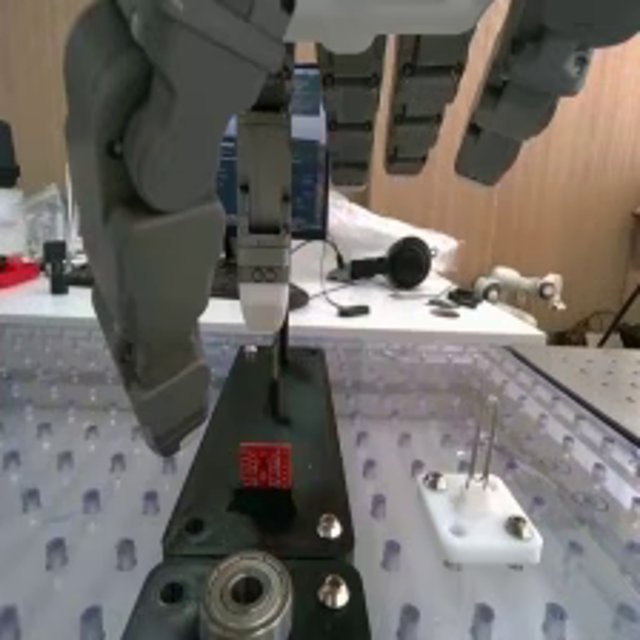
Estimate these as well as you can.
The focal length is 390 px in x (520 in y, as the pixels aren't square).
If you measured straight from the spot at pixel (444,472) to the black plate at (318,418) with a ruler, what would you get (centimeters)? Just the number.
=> 7.0
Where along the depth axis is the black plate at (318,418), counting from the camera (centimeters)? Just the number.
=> 22.0
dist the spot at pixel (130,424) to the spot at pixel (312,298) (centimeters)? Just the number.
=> 61.7
